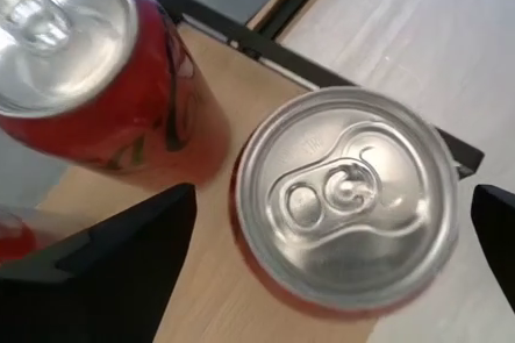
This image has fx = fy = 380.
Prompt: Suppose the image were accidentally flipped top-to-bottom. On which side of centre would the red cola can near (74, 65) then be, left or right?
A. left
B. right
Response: A

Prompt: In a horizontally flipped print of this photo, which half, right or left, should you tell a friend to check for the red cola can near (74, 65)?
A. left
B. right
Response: B

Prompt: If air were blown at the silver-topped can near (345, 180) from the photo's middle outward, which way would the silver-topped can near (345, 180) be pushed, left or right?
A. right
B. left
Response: A

